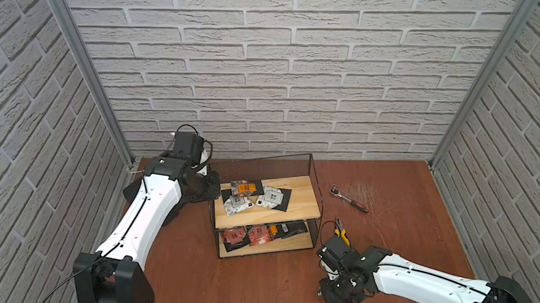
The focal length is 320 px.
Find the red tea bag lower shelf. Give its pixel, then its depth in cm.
(230, 235), 99.4 cm
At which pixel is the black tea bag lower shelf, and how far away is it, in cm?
(284, 229), 100.9 cm
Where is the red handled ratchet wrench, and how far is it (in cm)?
(334, 189), 112.0 cm
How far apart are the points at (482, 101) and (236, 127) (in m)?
0.802
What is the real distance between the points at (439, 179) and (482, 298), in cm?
88.5
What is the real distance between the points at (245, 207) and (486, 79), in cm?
81.7
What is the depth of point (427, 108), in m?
1.092
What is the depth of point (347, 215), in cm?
107.6
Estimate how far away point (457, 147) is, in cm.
114.0
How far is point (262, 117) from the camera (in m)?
1.124
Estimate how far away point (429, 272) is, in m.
0.536
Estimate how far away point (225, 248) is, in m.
0.972
